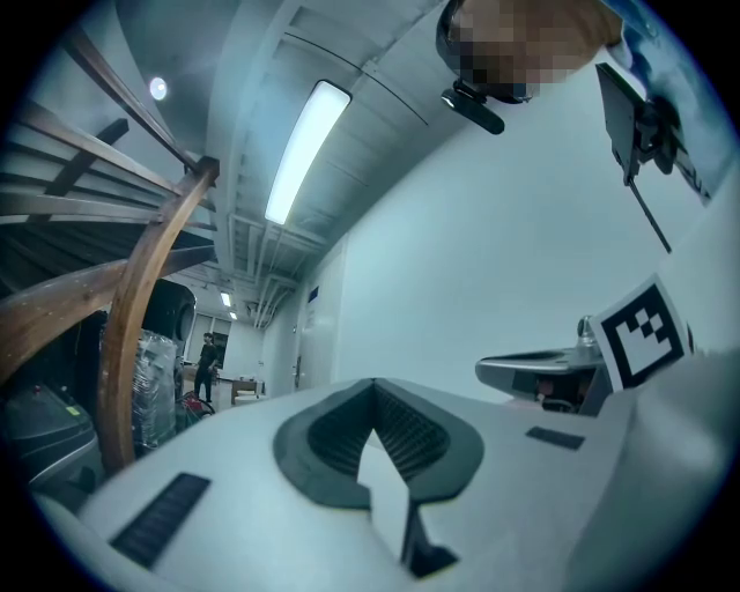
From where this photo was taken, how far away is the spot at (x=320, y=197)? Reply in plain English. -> I'd say 46.9in.
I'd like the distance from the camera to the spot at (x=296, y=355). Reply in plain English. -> 58.1in, roughly.
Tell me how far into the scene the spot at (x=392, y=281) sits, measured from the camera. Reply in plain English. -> Somewhere near 28.4in.
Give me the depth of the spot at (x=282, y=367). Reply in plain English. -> 71.3in, roughly.
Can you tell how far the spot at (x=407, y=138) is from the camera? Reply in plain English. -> Close to 32.6in.
